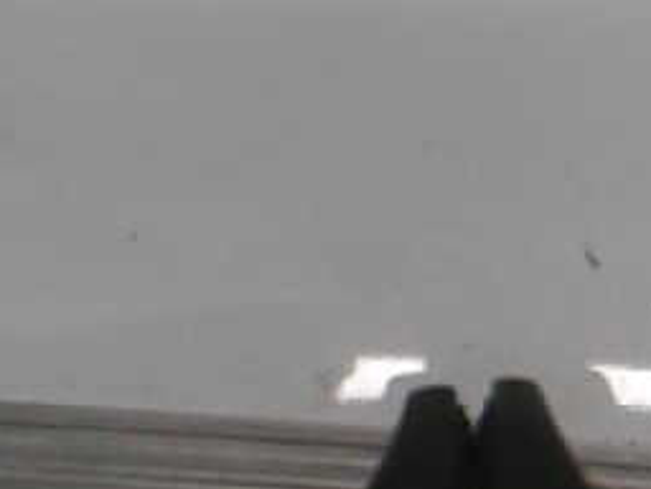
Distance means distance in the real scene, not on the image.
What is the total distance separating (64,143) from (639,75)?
0.08 m

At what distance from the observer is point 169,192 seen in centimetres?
18.1

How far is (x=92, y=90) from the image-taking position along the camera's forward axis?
183 millimetres

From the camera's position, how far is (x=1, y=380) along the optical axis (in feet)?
0.60

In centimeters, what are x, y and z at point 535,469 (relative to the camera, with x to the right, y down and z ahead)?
(1.6, 1.7, 9.4)

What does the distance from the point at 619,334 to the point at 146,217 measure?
6.9 centimetres

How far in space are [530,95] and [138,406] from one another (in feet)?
0.23

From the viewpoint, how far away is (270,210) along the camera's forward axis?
179 millimetres

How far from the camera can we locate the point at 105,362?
0.594ft

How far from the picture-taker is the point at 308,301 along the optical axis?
0.18 meters

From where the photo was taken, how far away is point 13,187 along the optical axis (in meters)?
0.18

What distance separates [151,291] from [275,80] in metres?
0.04

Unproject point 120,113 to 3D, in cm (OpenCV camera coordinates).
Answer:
(-2.9, -1.9, 18.2)

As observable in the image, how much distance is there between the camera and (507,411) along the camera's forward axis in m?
0.11

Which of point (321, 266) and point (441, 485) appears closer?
point (441, 485)

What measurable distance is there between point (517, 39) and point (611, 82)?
0.01 m

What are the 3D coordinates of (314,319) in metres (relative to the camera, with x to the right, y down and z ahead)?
(-0.001, 0.010, 0.178)

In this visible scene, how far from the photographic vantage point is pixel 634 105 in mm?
172

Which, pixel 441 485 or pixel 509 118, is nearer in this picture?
pixel 441 485

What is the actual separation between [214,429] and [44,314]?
2.9 cm
